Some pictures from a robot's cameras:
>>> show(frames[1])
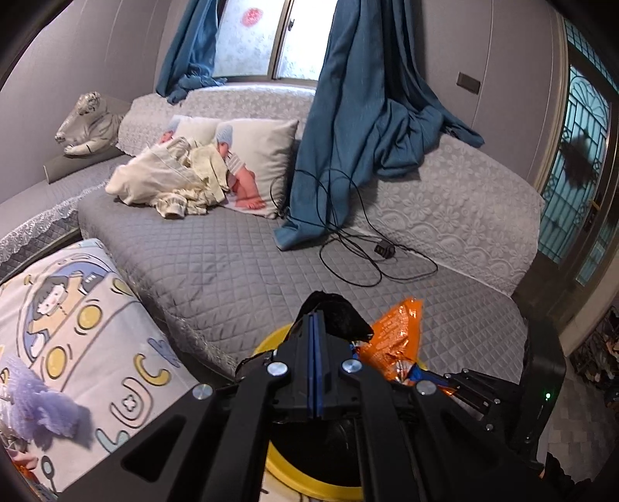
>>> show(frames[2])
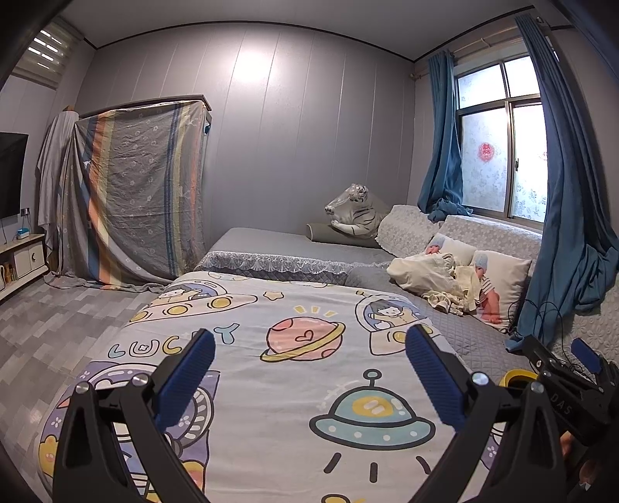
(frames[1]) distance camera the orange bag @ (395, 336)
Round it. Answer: Around 8 inches.
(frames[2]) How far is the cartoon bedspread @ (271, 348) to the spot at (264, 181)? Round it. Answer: Around 83 inches.
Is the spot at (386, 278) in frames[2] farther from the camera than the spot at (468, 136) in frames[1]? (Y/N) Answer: Y.
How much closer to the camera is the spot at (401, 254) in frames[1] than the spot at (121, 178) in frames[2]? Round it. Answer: 25 inches.
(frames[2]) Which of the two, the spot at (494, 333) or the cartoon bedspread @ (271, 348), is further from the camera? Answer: The spot at (494, 333).
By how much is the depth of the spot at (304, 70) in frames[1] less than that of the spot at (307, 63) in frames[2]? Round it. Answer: 30 inches.
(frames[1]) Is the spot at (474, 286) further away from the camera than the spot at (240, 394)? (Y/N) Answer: Y.
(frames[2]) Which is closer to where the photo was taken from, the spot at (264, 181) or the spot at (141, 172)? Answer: The spot at (141, 172).
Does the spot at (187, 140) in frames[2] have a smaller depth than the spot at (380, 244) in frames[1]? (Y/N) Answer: N.
